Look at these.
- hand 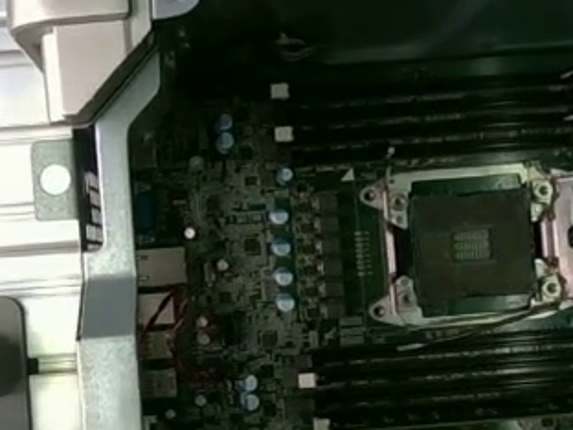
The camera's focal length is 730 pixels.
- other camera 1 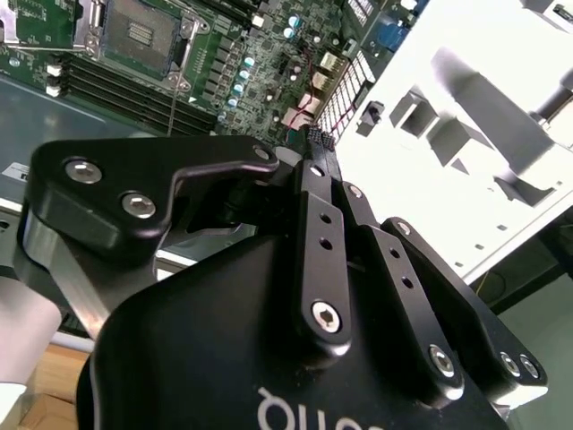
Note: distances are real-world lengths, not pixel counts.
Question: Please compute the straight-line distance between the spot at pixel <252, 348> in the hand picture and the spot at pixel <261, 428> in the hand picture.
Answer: 3.9 cm

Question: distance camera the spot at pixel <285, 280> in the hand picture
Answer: 34.5 cm

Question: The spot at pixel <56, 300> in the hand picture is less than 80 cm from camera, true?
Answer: yes

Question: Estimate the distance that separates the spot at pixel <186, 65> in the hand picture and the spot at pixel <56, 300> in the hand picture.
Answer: 13.6 cm

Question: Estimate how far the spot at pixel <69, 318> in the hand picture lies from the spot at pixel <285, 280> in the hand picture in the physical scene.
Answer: 11.2 cm

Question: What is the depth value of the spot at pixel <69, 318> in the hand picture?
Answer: 35.8 cm

